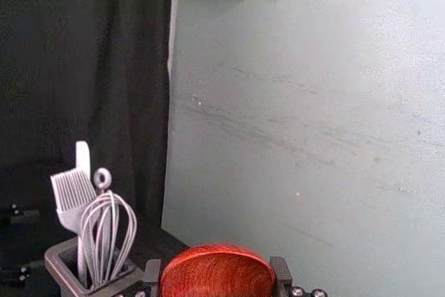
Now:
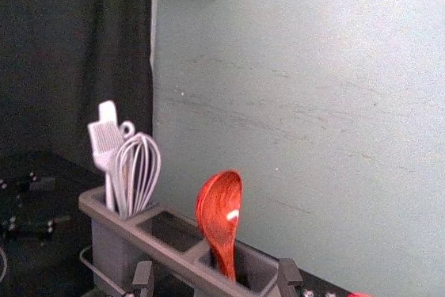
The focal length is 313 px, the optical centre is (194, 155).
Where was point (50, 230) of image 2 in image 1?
[22, 277]
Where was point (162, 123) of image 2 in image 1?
[178, 133]
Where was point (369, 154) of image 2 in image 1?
[406, 189]
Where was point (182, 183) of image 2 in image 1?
[196, 196]
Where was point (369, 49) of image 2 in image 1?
[415, 68]
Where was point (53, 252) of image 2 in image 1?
[38, 286]
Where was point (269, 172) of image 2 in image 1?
[289, 196]
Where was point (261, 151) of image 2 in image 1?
[281, 172]
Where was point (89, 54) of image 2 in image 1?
[103, 58]
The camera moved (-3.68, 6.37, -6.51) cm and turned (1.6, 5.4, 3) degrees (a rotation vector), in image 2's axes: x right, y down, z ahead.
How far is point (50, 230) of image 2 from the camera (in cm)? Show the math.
Same point in image 1: (22, 277)
Lens distortion: small
Corrected for the turn = (22, 277) rotated by (-1.6, -5.4, -3) degrees = (-14, 305)
Shift in y = 305 - 230 = 75 px
Pixels from centre = 305 - 155 = 150 px
Depth = (focal length × move down - pixels from centre × move ahead) / shift = (313 × 6.37 - 150 × (-6.51)) / 75 = (1993.81 - (-976.5)) / 75 = 2970.31 / 75 = 39.6 cm
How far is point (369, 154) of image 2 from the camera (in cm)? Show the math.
Same point in image 1: (406, 189)
Lens distortion: small
Corrected for the turn = (406, 189) rotated by (-1.6, -5.4, -3) degrees = (368, 186)
Shift in y = 186 - 154 = 32 px
Pixels from centre = 186 - 155 = 31 px
Depth = (focal length × move down - pixels from centre × move ahead) / shift = (313 × 6.37 - 31 × (-6.51)) / 32 = (1993.81 - (-201.81)) / 32 = 2195.62 / 32 = 68.6 cm
